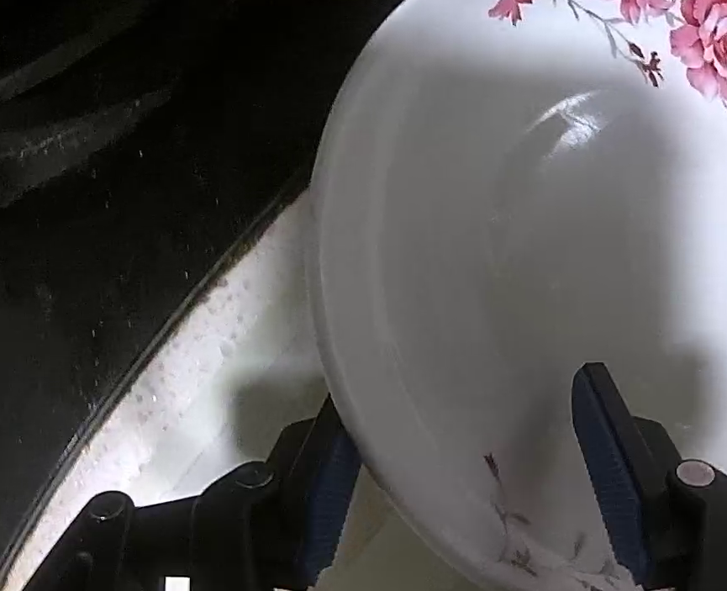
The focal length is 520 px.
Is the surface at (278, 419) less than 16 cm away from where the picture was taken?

yes

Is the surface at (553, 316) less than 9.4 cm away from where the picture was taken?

no

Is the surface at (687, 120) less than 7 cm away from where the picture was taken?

no

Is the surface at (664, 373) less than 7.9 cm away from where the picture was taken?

no

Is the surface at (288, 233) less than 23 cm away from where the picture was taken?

yes

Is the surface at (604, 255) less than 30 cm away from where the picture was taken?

yes

